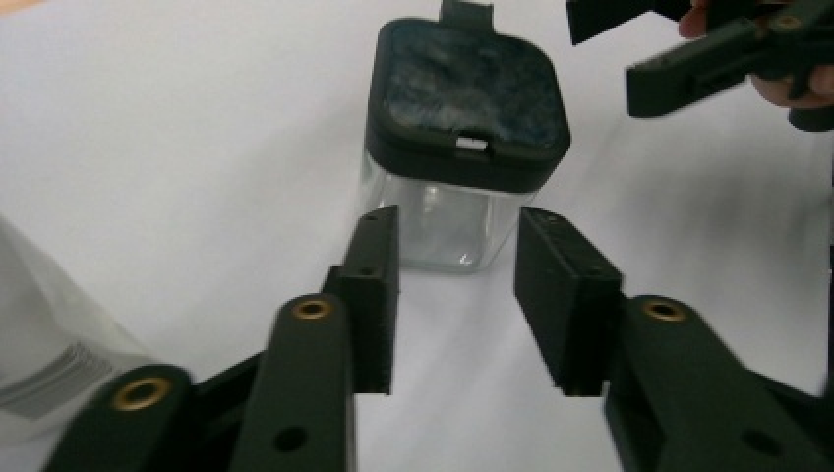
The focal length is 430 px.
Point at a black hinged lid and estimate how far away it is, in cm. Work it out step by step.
Location: (467, 128)
Edges: (372, 80), (561, 107)
Size in pixels = sqrt((561 - 372)**2 + (107 - 80)**2) = 191 px
Physical size ~ 6.9 cm
Depth = focal length * physical size / size in pixels = 430 * 6.9 / 191 = 15.5 cm
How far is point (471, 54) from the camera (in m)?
0.17
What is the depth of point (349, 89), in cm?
27.7
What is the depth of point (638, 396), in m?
0.07
